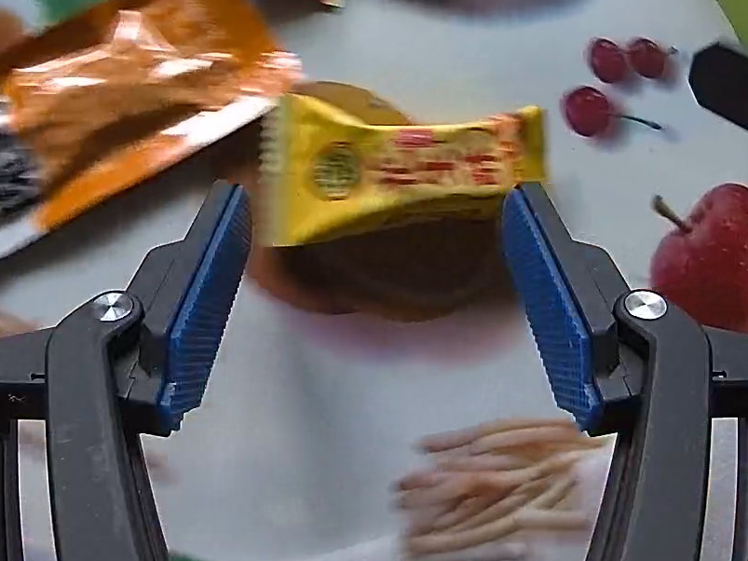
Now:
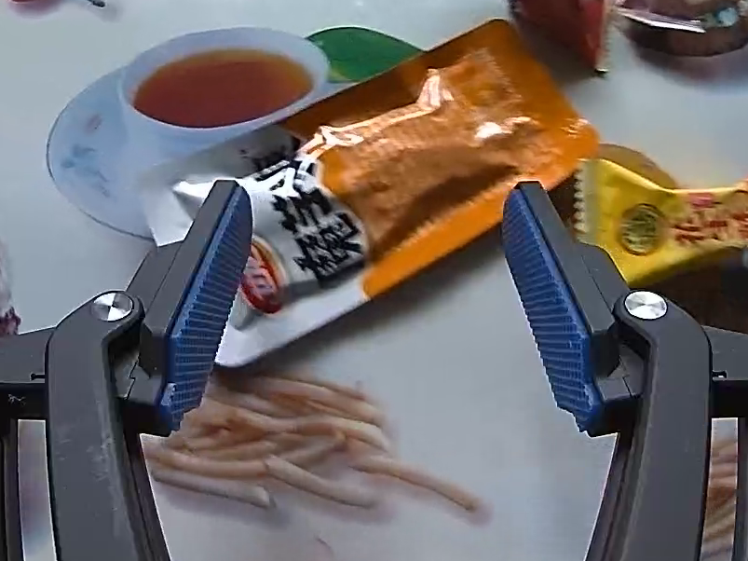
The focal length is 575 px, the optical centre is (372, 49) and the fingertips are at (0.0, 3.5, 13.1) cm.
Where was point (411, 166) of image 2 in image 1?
[88, 103]
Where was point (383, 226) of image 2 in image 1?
[57, 162]
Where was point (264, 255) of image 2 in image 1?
out of view
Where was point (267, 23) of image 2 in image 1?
out of view
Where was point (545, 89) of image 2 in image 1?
[250, 25]
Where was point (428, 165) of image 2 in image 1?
[105, 102]
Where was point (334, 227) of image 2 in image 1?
[12, 163]
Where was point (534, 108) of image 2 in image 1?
[234, 44]
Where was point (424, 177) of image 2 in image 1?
[100, 114]
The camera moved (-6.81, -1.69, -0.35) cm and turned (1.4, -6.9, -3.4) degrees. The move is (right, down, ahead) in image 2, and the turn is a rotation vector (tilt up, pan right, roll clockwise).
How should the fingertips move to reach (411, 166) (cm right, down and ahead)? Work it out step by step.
In image 1: (88, 103)
Lens distortion: too large to triangulate
Depth ≈ 14.7 cm
Right of the camera = (x - centre x) · depth / focal length = (411 - 372) · 14.7 / 575 = 1.0 cm
Down from the camera = (y - centre y) · depth / focal length = (166 - 49) · 14.7 / 575 = 3.0 cm
Offset = (right, down, depth) - fingertips = (1.0, 3.0, 14.7) - (0.0, 3.5, 13.1) = (1.0, -0.5, 1.6) cm
Between the fingers? no
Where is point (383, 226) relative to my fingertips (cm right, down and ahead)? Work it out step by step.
In image 1: (57, 162)
Lens distortion: too large to triangulate
Depth ≈ 13.8 cm
Right of the camera ≈ 0.3 cm
Down from the camera ≈ 4.4 cm
Offset = (right, down, depth) - fingertips = (0.3, 4.4, 13.8) - (0.0, 3.5, 13.1) = (0.3, 0.9, 0.7) cm
Between the fingers? maybe
